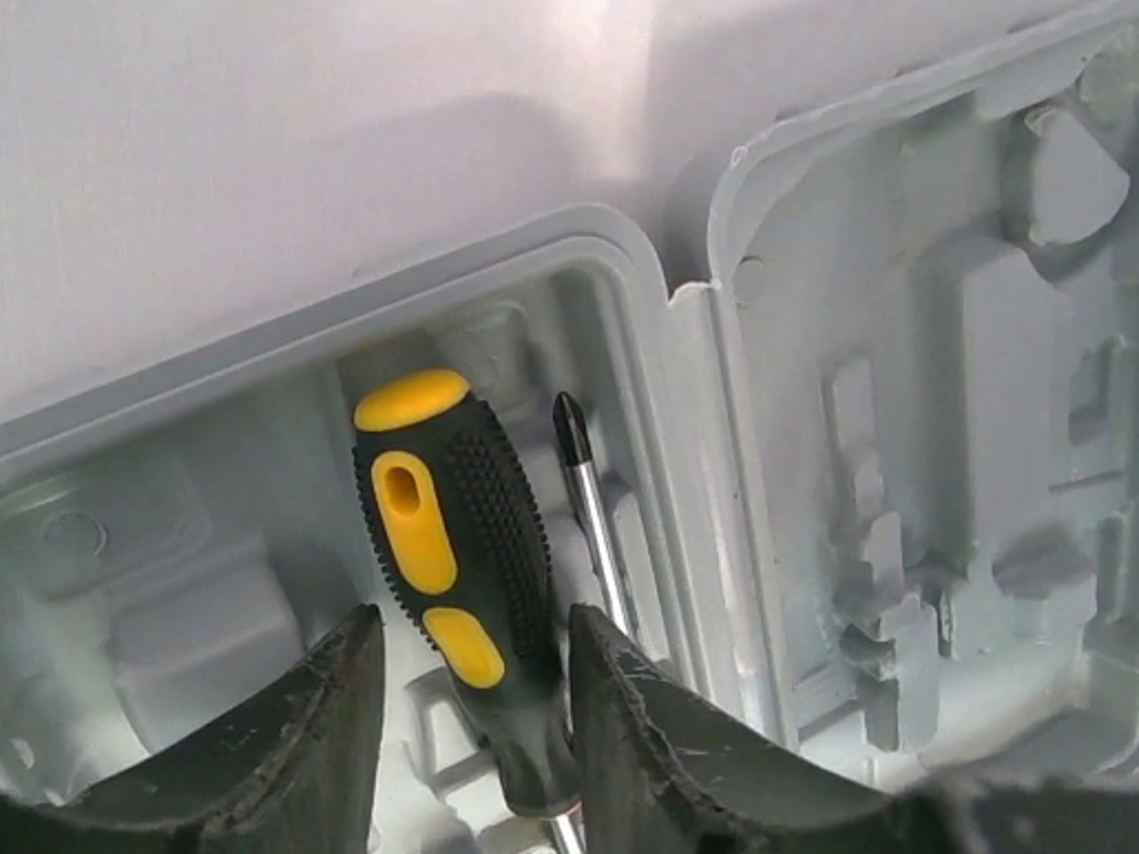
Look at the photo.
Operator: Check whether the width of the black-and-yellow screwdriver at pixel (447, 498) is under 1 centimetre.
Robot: No.
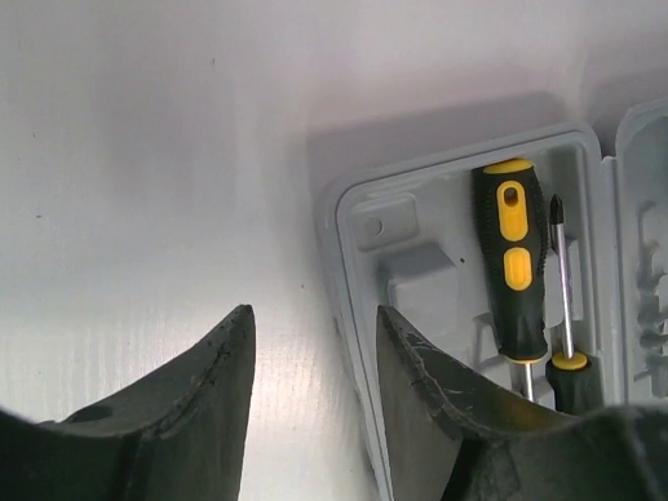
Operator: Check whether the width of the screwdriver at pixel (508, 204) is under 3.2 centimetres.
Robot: Yes.
